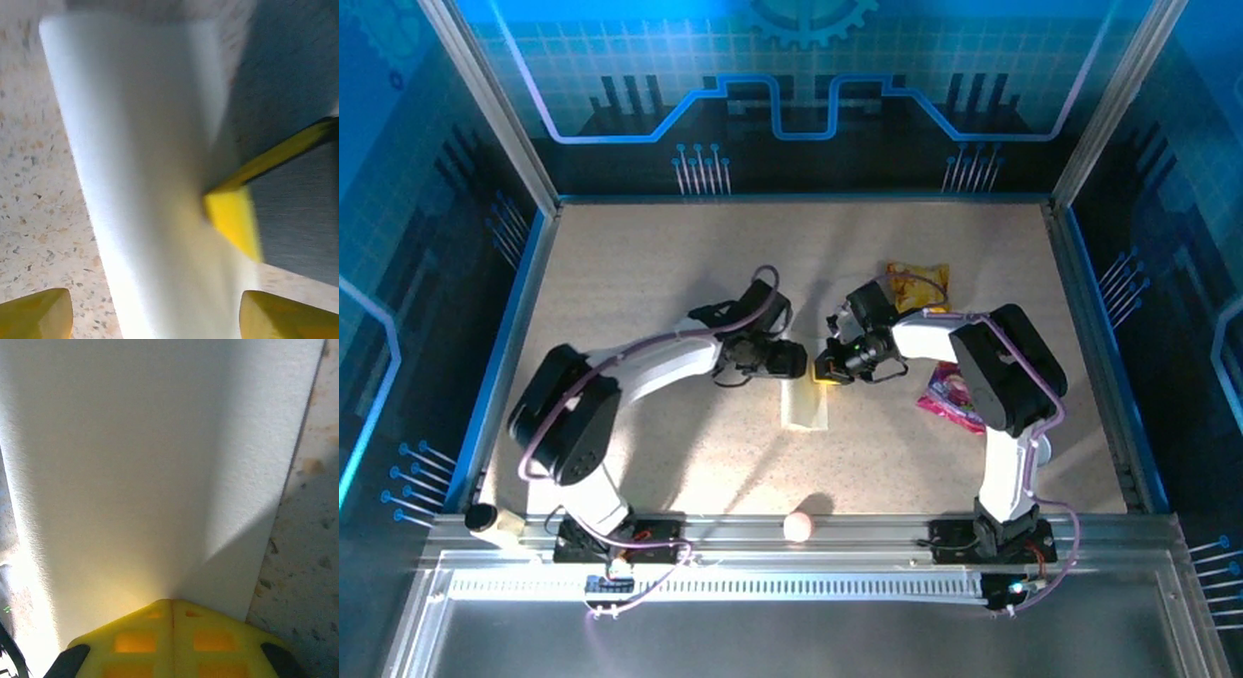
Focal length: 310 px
Say how far the tool tip is from the paper at x=151, y=201. -> 6.3cm
